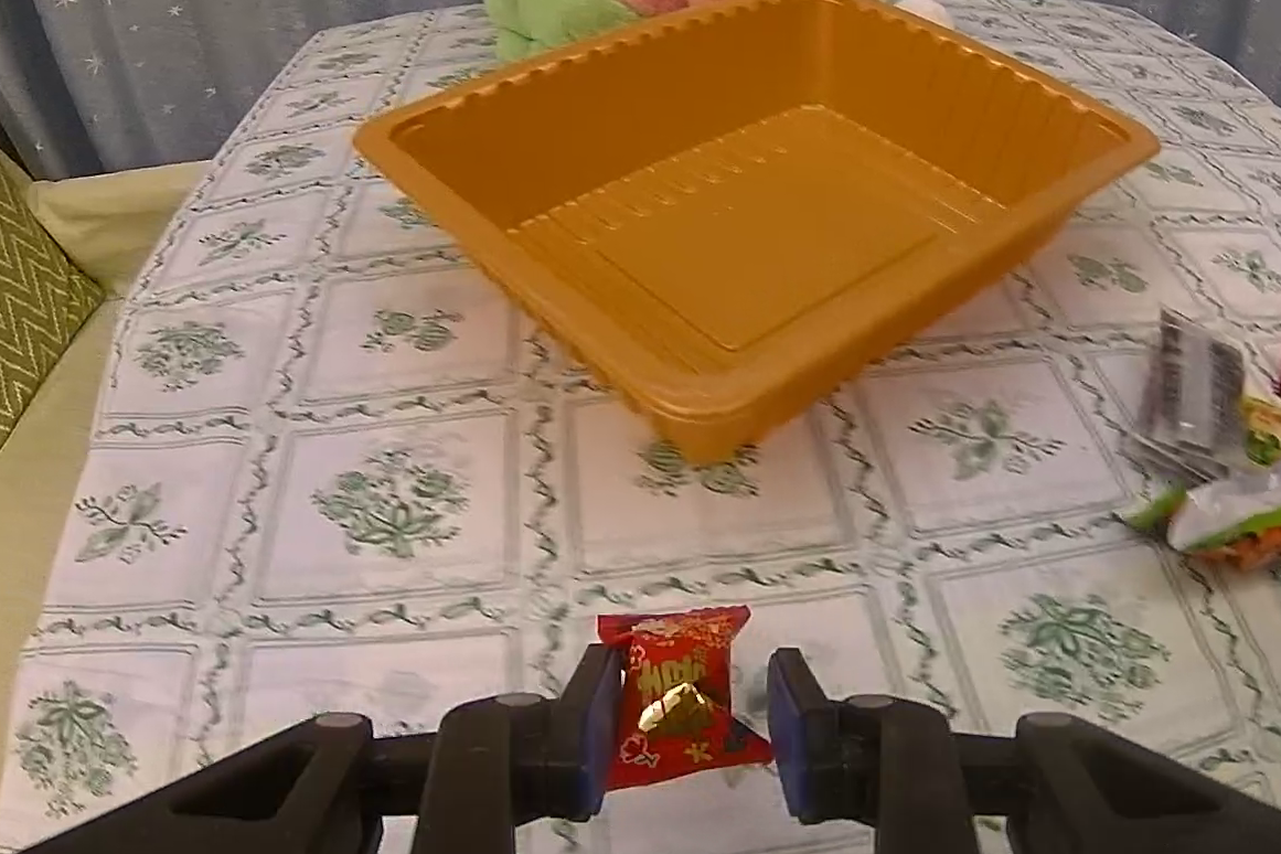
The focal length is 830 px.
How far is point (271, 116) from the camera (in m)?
0.458
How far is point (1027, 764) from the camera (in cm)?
8.5
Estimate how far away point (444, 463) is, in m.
0.262
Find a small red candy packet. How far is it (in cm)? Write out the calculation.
Position in the image: (678, 724)
Edge pixels: (677, 613), (689, 773)
Size in the image = √((689 - 677)² + (773 - 613)²) = 160 px
Physical size ≈ 3.0 cm
Depth = focal length × physical size / size in the image = 830 × 3.0 / 160 = 15.6 cm
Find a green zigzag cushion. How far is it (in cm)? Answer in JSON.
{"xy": [3, 296], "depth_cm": 73.1}
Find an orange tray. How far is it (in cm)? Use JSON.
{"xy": [739, 196], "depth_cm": 36.1}
